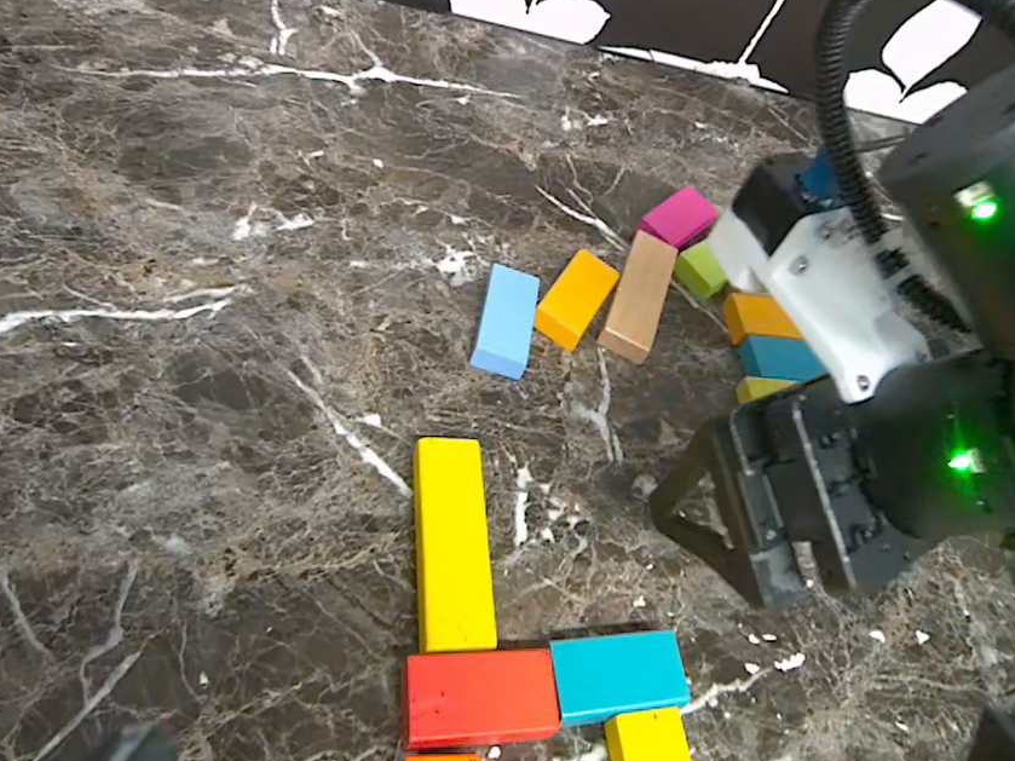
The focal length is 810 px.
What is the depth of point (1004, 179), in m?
0.199
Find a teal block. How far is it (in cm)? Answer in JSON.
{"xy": [620, 672], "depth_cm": 34.4}
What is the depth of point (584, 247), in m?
0.519
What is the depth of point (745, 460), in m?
0.284
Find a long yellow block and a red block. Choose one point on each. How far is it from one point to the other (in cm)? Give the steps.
Long yellow block: at (450, 466), depth ~ 37.5 cm
Red block: at (482, 697), depth ~ 31.9 cm
Gap across the image ~ 7.6 cm
Depth gap = 37.5 - 31.9 = 5.6 cm
Distance = sqrt(gap across the image**2 + depth gap**2) = sqrt(7.6**2 + 5.6**2) = 9.4 cm
